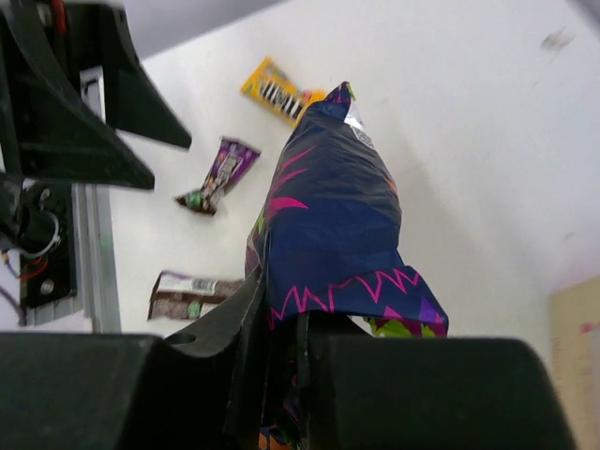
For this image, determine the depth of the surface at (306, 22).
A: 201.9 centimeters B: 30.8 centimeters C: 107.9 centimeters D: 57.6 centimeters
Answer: D
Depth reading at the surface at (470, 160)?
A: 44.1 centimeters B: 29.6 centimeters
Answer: A
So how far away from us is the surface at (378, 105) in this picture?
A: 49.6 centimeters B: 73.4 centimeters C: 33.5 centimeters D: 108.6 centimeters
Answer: A
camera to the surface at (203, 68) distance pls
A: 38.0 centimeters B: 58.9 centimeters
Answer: B
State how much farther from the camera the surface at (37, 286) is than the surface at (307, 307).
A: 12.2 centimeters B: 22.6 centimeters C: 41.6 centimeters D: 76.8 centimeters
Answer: C
